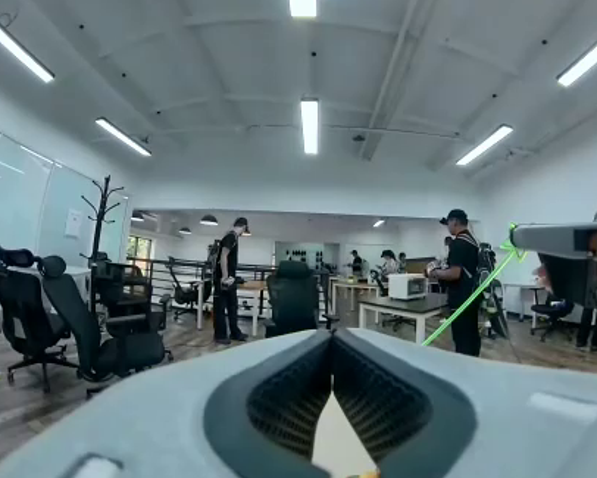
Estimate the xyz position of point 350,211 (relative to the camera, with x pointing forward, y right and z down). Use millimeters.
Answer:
(4314, 1036, -559)

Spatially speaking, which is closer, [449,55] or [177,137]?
[449,55]

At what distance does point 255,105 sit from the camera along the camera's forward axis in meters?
3.415

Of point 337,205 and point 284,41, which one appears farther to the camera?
point 337,205

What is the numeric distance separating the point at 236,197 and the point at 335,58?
3177 mm

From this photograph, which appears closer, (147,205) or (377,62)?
(377,62)

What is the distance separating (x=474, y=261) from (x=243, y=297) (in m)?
3.698

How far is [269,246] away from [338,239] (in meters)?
1.630

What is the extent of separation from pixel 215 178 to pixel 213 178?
0.036 metres

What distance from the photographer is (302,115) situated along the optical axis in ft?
7.789

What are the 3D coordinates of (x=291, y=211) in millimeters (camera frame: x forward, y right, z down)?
(4409, -138, -555)

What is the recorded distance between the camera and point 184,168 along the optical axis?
184.44 inches

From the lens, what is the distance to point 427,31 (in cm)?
148.7

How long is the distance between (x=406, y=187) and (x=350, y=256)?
6.549 feet

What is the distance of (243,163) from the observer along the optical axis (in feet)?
15.101

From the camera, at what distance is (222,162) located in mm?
4637

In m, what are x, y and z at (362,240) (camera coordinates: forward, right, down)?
(4.996, 1.476, 0.043)

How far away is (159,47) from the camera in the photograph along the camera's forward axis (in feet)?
7.154

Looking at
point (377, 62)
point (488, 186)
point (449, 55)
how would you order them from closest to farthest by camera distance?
point (449, 55)
point (377, 62)
point (488, 186)

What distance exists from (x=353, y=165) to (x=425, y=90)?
2.174 m

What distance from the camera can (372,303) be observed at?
6.933 feet

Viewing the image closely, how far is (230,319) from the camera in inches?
118.89

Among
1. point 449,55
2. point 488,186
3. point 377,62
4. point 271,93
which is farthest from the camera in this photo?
point 488,186
